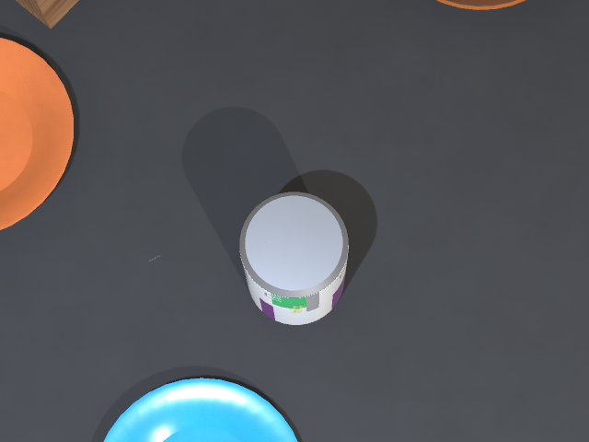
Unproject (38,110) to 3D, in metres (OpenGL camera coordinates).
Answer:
(-0.204, 0.088, -0.888)

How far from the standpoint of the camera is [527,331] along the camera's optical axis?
2.764ft

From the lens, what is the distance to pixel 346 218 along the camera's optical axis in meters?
0.869

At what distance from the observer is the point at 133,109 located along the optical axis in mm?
896

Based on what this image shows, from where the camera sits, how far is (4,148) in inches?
34.82

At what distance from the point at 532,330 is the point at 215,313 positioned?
24.1 cm

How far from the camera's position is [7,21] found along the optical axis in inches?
36.17

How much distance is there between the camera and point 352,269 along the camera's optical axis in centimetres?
85.8

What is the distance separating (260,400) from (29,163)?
0.263m

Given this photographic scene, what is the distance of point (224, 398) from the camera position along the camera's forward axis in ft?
2.691

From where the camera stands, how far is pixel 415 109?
89.2cm

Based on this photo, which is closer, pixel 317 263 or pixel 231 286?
pixel 317 263

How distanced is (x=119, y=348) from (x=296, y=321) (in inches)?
5.39

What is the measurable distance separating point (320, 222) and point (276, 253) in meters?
0.037

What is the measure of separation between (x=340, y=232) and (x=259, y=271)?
0.199 ft

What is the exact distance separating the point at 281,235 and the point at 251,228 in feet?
0.067

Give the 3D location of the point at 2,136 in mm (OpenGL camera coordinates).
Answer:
(-233, 67, -887)

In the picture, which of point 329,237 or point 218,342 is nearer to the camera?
point 329,237

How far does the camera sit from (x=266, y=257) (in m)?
0.748

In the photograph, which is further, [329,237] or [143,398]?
[143,398]

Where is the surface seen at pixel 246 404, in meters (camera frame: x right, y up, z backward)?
(-0.036, -0.135, -0.818)
